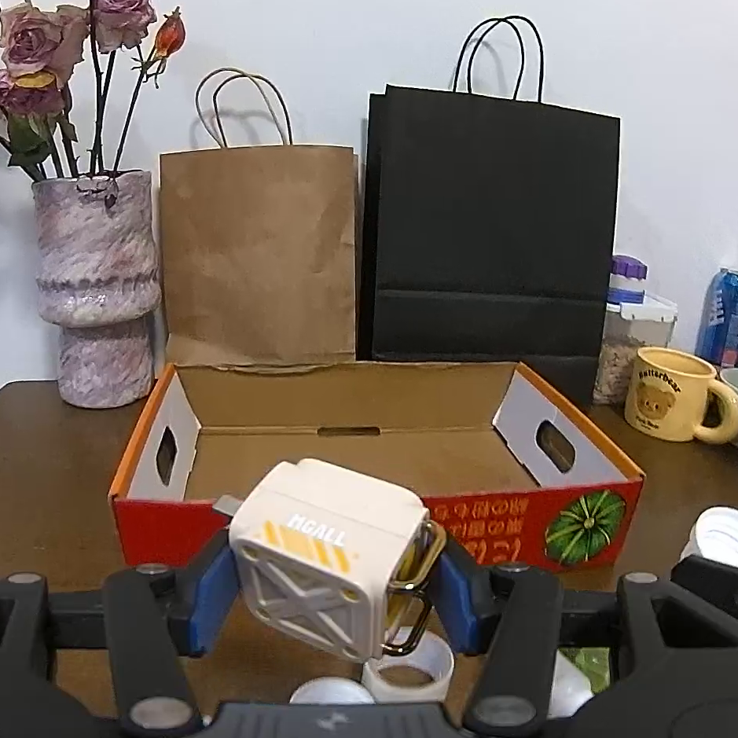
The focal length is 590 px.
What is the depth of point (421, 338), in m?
0.583
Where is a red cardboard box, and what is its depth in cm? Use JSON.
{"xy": [496, 526], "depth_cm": 33.8}
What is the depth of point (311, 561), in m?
0.127
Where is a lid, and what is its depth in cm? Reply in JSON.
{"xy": [732, 541], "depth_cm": 16.2}
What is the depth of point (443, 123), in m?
0.512
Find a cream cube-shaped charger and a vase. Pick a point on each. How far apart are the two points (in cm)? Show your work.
Cream cube-shaped charger: at (327, 557), depth ≈ 12.8 cm
Vase: at (99, 290), depth ≈ 53.1 cm
Gap in the image plane ≈ 26.6 cm
Depth gap = 53.1 - 12.8 = 40.3 cm
Distance = sqrt(gap in the image plane^2 + depth gap^2) = sqrt(26.6^2 + 40.3^2) = 48.3 cm
